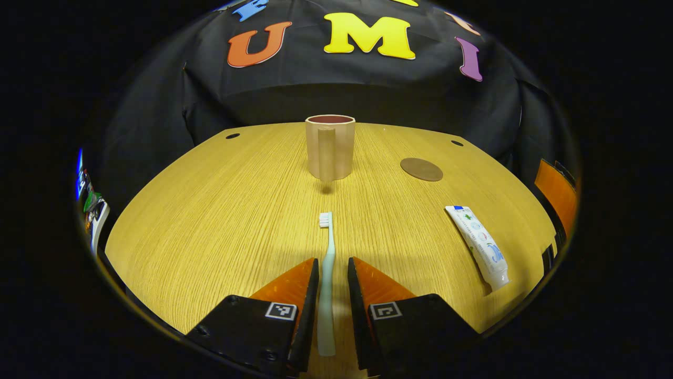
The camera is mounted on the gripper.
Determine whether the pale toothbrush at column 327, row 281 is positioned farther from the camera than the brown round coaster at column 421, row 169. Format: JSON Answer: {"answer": false}
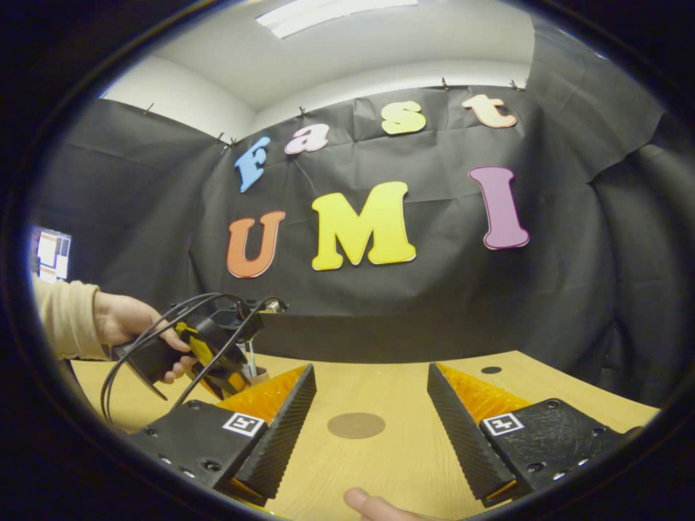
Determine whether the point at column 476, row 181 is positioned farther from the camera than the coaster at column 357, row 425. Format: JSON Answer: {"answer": true}
